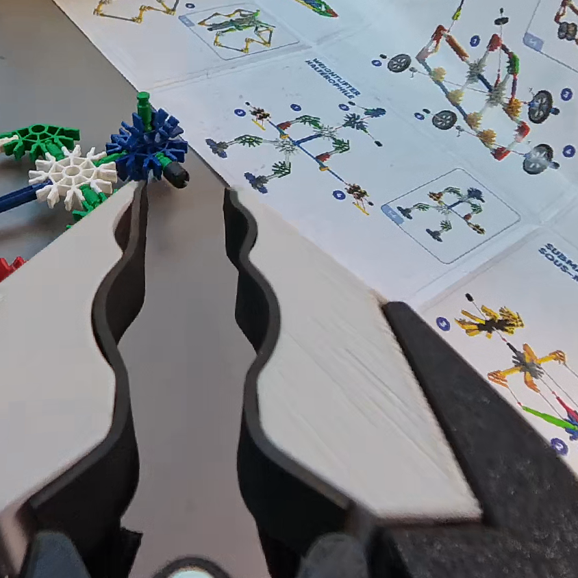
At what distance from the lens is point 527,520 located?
2.80 inches

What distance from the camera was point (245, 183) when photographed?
0.925 ft

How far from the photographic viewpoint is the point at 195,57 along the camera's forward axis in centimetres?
33.7

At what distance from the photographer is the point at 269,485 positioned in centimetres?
7.5

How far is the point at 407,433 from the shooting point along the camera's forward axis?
78mm

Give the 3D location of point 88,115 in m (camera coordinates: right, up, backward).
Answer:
(-0.110, 0.094, -0.276)

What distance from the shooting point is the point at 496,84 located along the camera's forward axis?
0.36m

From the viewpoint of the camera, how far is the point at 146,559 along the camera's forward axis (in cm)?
16.8

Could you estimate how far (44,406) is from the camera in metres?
0.07

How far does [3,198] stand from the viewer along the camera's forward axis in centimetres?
21.0

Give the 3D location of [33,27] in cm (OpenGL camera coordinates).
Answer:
(-16.0, 16.2, -30.7)

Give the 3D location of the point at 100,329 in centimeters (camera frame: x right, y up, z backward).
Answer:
(-3.2, -0.6, -8.6)
